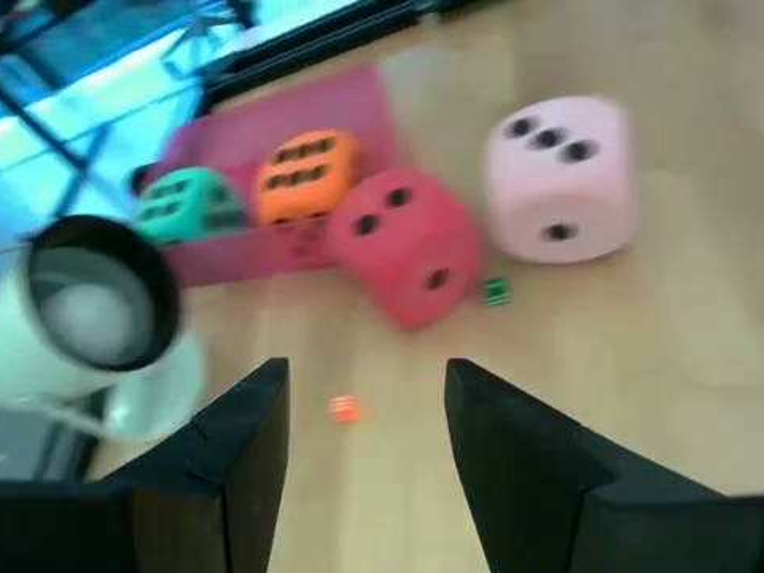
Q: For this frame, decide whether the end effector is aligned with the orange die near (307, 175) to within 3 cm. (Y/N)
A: Y
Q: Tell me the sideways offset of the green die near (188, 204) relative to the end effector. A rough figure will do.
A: Left by 12 cm
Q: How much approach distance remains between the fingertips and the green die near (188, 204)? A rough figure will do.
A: 36 cm
